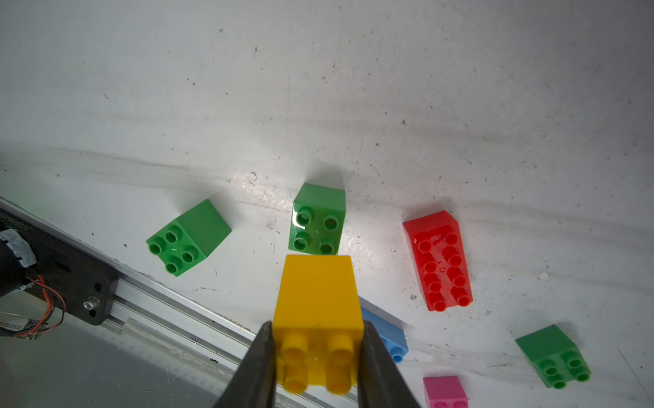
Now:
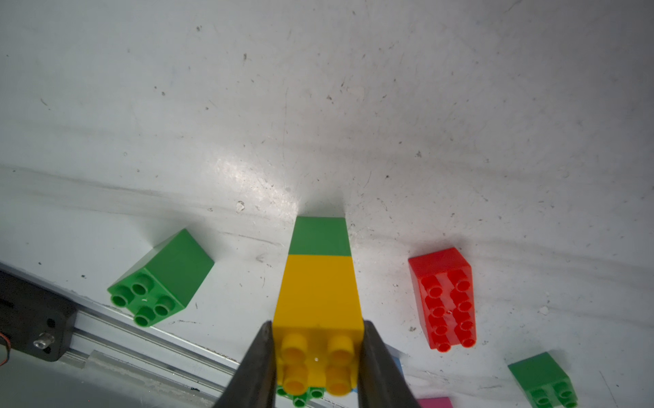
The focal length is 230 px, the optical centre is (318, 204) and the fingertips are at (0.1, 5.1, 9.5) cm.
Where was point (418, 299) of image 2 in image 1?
[415, 264]
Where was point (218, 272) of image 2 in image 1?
[235, 239]
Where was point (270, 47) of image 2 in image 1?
[275, 40]
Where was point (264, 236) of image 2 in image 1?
[273, 204]
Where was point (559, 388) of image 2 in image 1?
[567, 357]
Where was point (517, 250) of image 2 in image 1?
[507, 211]
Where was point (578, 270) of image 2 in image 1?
[572, 232]
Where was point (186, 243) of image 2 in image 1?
[208, 211]
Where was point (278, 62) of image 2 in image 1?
[281, 51]
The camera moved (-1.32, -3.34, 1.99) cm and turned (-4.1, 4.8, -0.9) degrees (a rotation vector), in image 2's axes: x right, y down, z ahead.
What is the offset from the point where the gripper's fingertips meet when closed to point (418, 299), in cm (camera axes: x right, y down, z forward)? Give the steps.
Match in image 1: (415, 264)
Lens distortion: small
Corrected for the turn = (415, 264) rotated by (4.1, -4.8, 0.9) degrees = (391, 246)
Parallax in y = 246 − 299 = -53 px
Pixels from centre = 246 − 204 = 42 px
Depth = (focal length × move down − pixels from centre × move ahead) ÷ parallax = (230 × (-3.34) − 42 × 1.99) ÷ (-53) = (-768.2 − 83.58) ÷ (-53) = -851.78 ÷ (-53) = 16.1 cm
Right of the camera ≈ 7.0 cm
Down from the camera ≈ 6.2 cm
From the fingertips = (right, down, depth) − fingertips = (7.0, 6.2, 16.1) − (0.1, 5.1, 9.5) = (6.9, 1.1, 6.6) cm
Would the fingertips close on that exact spot? no
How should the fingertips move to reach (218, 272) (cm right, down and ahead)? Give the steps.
Match in image 1: (235, 239)
Lens distortion: small
Corrected for the turn = (235, 239) rotated by (4.1, -4.8, 0.9) degrees = (213, 222)
Parallax in y = 222 − 272 = -50 px
Pixels from centre = 222 − 204 = 18 px
Depth = (focal length × move down − pixels from centre × move ahead) ÷ parallax = (230 × (-3.34) − 18 × 1.99) ÷ (-50) = (-768.2 − 35.82) ÷ (-50) = -804.02 ÷ (-50) = 16.1 cm
Right of the camera ≈ -7.0 cm
Down from the camera ≈ 4.4 cm
From the fingertips = (right, down, depth) − fingertips = (-7.0, 4.4, 16.1) − (0.1, 5.1, 9.5) = (-7.1, -0.7, 6.6) cm
Would the fingertips close on that exact spot? no
